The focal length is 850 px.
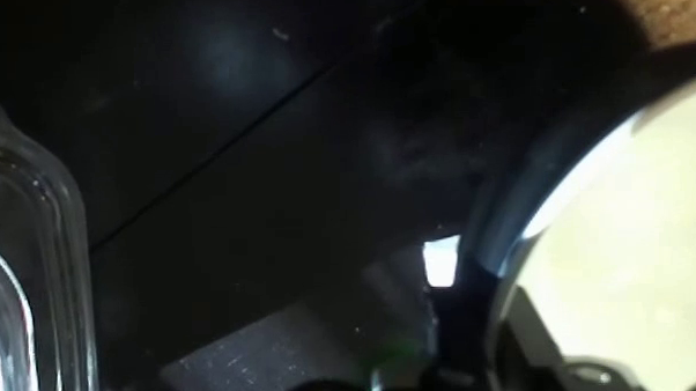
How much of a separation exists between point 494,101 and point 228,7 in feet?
0.24

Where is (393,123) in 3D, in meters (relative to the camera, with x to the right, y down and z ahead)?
(0.012, -0.019, 0.229)

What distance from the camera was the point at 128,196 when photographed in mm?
228

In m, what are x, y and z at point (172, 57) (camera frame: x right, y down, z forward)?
(-0.044, -0.035, 0.215)

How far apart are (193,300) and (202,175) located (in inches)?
1.53

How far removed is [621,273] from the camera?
7.75 inches

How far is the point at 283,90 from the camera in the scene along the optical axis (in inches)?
8.75

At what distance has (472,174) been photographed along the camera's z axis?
0.24 m

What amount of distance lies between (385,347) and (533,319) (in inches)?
4.38

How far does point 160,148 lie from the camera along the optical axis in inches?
8.82

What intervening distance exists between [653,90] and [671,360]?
8.1cm

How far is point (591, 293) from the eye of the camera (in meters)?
0.20

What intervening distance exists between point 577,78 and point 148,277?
0.13 m

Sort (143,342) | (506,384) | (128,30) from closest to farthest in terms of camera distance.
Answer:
(506,384), (128,30), (143,342)

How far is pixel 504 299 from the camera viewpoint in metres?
0.15

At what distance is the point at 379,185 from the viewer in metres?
0.24

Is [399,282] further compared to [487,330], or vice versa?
[399,282]

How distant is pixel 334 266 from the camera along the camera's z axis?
0.800 feet

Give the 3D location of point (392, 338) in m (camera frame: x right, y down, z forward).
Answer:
(0.013, 0.044, 0.256)

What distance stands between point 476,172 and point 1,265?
130 millimetres

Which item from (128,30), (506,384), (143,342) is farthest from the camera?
(143,342)

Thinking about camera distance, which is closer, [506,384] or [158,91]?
[506,384]

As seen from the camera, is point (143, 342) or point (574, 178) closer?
point (574, 178)
